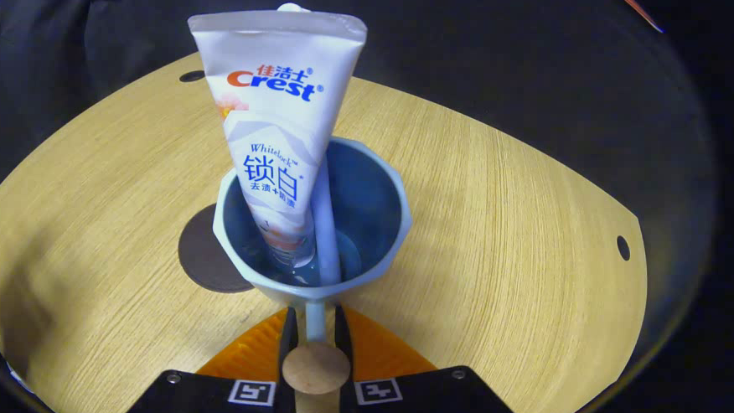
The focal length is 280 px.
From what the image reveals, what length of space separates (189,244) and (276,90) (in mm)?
194

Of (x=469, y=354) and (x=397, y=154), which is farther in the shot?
(x=397, y=154)

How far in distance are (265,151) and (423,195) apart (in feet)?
0.715

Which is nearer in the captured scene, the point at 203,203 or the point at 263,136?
the point at 263,136

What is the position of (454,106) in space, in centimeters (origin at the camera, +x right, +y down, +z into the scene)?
(13.3, -15.7, 35.0)

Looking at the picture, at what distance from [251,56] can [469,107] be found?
1.142 feet

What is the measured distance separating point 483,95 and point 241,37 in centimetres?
34.0

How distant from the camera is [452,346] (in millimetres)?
188

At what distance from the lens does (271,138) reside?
0.084 m

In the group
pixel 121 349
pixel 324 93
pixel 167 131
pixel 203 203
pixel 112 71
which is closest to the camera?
pixel 324 93

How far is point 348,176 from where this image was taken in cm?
16.7

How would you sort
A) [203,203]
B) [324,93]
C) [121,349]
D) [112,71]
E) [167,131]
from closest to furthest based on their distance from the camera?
[324,93] → [121,349] → [203,203] → [167,131] → [112,71]

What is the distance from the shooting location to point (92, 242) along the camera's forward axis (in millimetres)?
161

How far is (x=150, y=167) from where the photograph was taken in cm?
23.3

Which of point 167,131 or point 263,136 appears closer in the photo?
point 263,136

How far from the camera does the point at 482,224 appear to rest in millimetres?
273

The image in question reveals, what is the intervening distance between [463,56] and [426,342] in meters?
0.347

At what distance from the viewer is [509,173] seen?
1.110 feet

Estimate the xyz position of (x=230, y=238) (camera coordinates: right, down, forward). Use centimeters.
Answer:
(-6.3, 1.8, 11.4)

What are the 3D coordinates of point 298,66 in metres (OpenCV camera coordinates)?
(-0.017, -0.045, 0.065)

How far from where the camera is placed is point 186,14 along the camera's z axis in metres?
0.297

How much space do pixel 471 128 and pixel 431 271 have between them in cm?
27.6

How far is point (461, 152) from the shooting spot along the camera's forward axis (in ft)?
1.129
